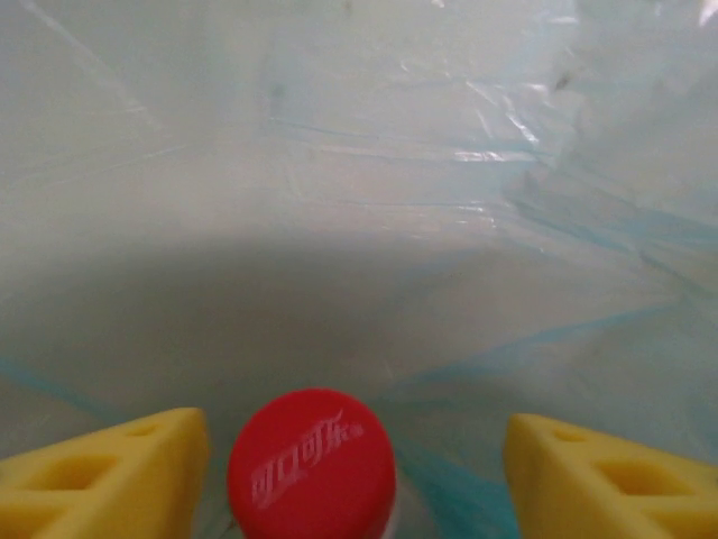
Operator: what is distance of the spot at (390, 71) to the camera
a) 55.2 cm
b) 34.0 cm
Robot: b)
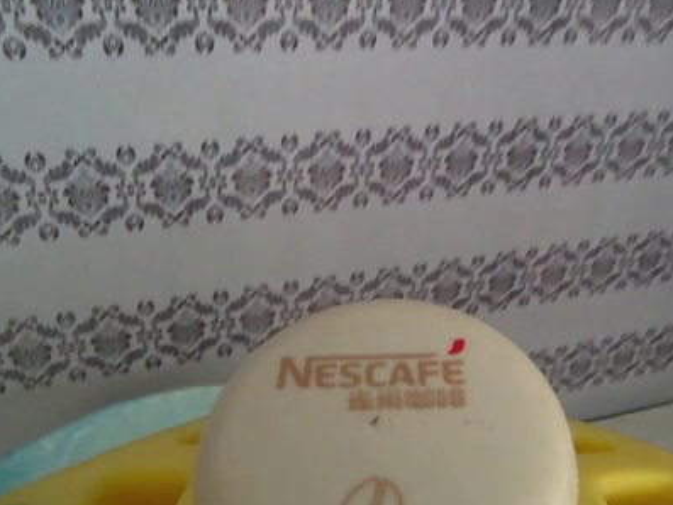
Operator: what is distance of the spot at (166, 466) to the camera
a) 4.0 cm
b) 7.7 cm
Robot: b)
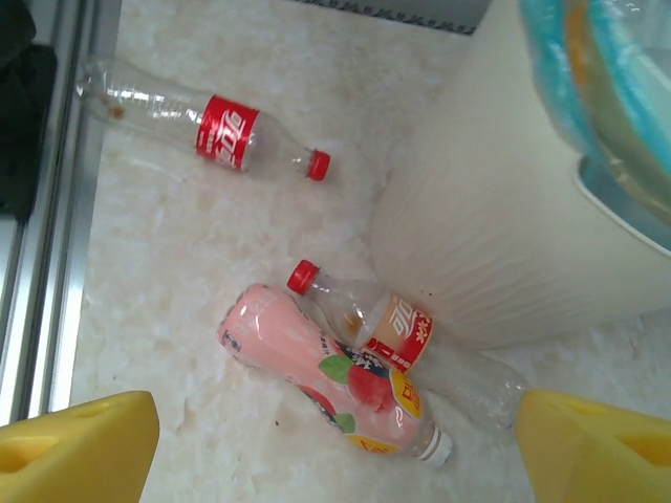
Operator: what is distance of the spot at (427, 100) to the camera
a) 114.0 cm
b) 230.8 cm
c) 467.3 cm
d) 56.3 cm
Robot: d)
